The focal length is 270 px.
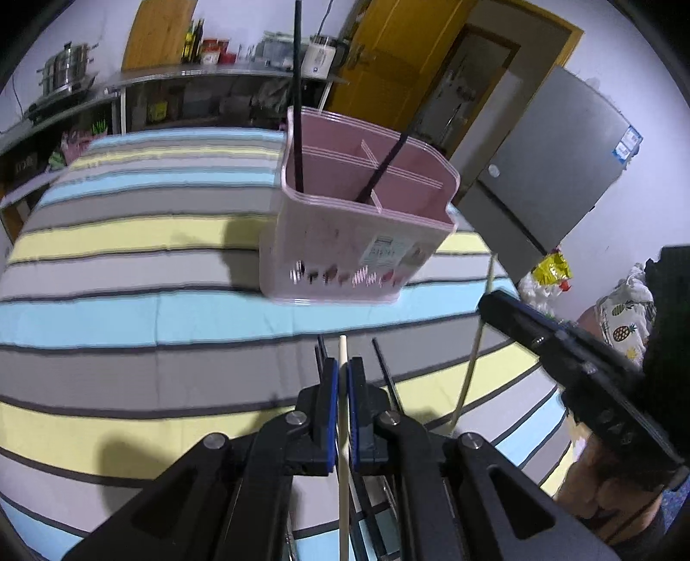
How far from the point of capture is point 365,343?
236 mm

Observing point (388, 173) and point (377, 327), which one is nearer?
point (388, 173)

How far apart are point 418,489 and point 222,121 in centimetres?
154.8

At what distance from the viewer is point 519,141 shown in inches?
31.35

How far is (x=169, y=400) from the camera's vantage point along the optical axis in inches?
5.90

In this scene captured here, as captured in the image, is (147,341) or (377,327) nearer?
(147,341)

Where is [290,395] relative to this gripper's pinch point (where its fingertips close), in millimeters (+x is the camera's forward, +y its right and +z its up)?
(57, -38, -39)

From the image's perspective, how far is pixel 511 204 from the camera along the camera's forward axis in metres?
0.945

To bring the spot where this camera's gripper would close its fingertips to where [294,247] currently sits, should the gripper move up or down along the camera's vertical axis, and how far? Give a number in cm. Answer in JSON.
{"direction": "up", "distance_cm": 7.0}

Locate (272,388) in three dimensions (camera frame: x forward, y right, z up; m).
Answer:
(0.185, -0.051, -0.068)

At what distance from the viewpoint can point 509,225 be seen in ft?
3.226

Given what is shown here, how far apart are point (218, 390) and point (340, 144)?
223mm

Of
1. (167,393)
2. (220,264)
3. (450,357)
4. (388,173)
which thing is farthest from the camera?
(450,357)

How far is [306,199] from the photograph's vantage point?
151 millimetres

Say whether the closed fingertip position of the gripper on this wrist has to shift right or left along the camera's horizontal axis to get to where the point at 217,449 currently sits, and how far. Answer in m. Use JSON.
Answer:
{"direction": "left", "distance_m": 0.035}

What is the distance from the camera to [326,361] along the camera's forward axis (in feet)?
0.375

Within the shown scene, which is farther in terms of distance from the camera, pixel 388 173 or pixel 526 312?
pixel 388 173

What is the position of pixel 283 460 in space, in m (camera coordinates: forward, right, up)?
(0.061, -0.016, -0.044)

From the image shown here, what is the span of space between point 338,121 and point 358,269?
0.130 m

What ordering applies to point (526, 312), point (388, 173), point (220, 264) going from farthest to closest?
point (220, 264) → point (388, 173) → point (526, 312)

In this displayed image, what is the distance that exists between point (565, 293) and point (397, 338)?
5.029 feet

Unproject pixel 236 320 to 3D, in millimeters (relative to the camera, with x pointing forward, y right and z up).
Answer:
(204, -85, -19)

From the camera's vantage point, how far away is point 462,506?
4.7cm

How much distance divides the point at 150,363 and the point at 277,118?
157.9 cm

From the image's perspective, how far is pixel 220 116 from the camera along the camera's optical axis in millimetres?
1084

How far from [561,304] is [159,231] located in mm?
1620

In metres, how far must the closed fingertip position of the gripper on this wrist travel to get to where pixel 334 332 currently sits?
0.101
